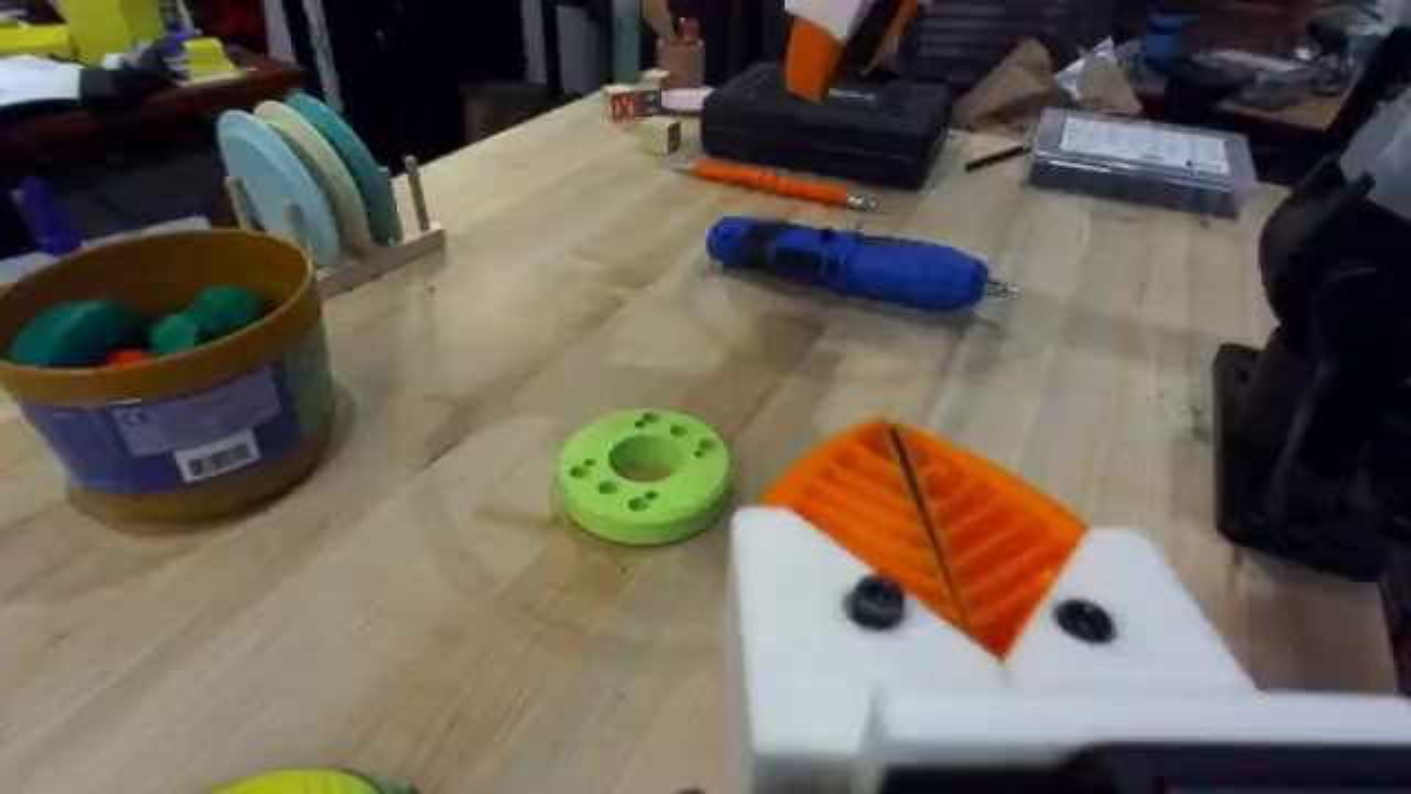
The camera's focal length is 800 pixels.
The real-world width of the blue screwdriver is close to 46 mm.
The overall length of the blue screwdriver works out to 209 mm.
The distance separating the orange-rimmed bucket at pixel (168, 376) and the blue screwdriver at pixel (849, 261) is roughly 421 mm.
